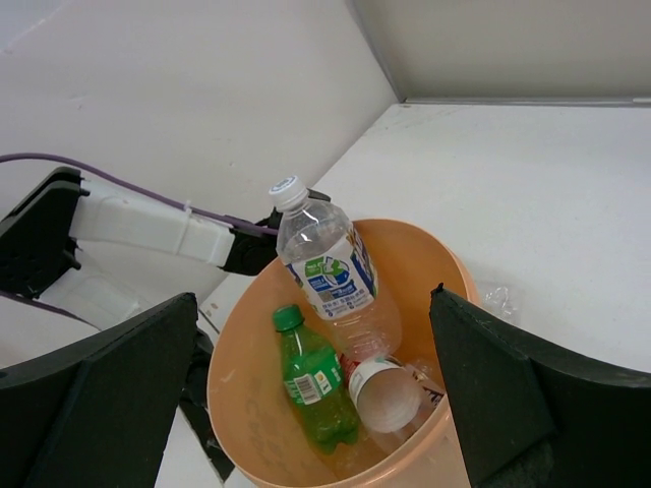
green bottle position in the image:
(x=310, y=378)
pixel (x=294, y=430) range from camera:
40.4 centimeters
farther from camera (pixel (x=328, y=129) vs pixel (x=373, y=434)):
Pixel (x=328, y=129)
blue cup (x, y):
Blue cup not found
